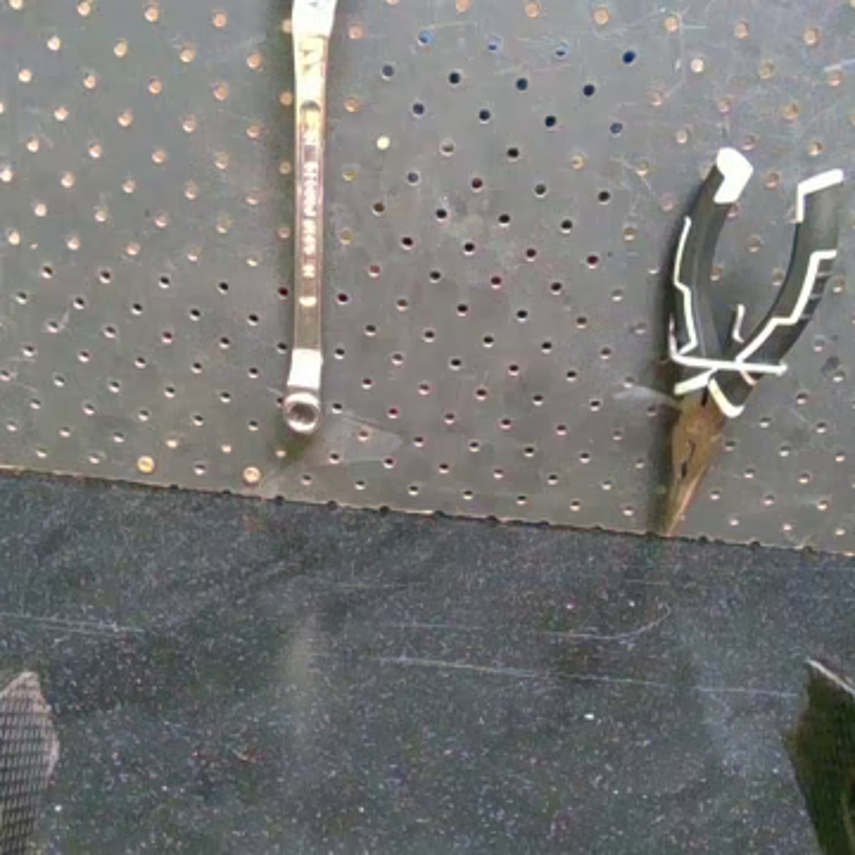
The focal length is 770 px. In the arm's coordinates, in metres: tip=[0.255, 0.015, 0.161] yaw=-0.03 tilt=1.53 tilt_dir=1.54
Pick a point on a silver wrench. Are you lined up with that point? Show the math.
Silver wrench: pixel (314, 72)
Spot straight below the gripper: below the image
Offset right in the image: about -0.054 m
Offset up in the image: about 0.245 m
Image right, in the arm's axes = (cos(yaw), sin(yaw)) = (cos(-0.03), sin(-0.03)) = (1.000, -0.030)
Image up, in the arm's axes = (-sin(yaw), cos(yaw)) = (0.030, 1.000)
Move = offset right * image right + offset up * image up = -0.054 * (1.000, -0.030) + 0.245 * (0.030, 1.000) = (-0.047, 0.247) m
Target = tip + move = (0.255, 0.015) + (-0.047, 0.247) = (0.208, 0.262) m
Length of the move = sqrt((-0.047)^2 + 0.247^2) = 0.251 m
Lined up (within 0.02 m)? 0.251 >= 0.02, so no
